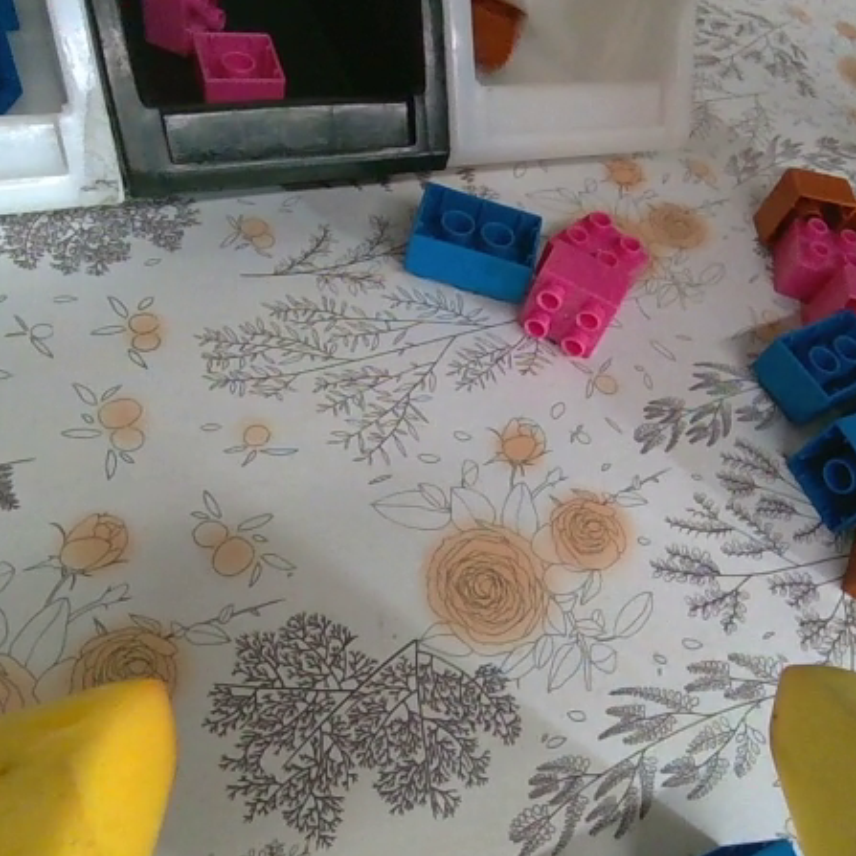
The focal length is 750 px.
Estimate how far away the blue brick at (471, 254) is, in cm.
30.0
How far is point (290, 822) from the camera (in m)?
0.19
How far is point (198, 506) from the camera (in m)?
0.23
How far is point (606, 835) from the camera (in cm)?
20.4
